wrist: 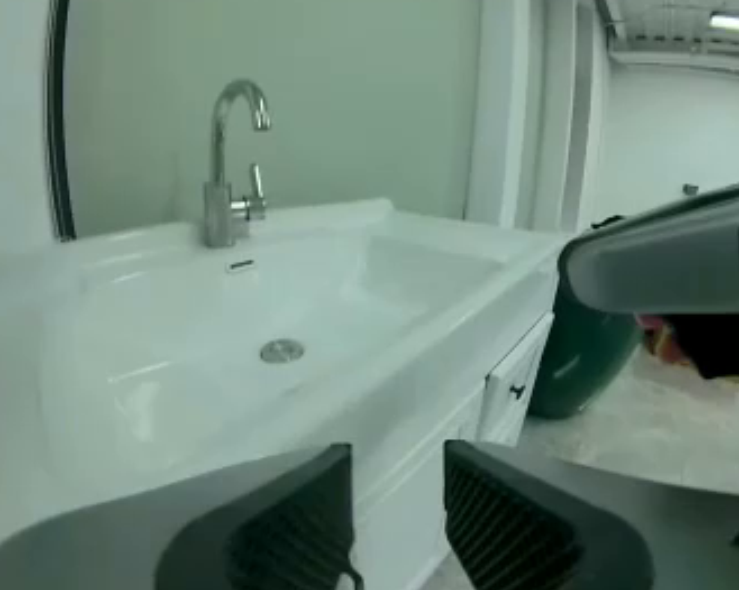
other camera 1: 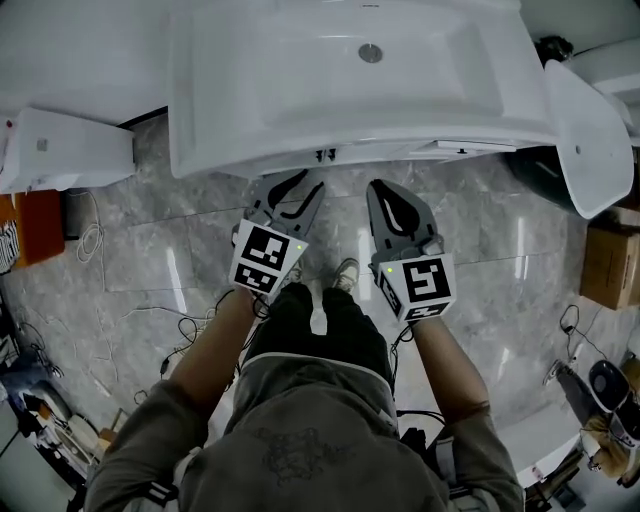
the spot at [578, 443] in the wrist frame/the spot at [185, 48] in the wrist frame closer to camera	the spot at [185, 48] in the wrist frame
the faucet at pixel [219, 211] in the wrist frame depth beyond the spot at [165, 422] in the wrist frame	158 mm
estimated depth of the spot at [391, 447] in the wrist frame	277 mm
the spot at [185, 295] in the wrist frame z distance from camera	482 mm
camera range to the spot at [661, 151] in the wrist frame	3149 mm
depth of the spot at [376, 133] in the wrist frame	1025 mm
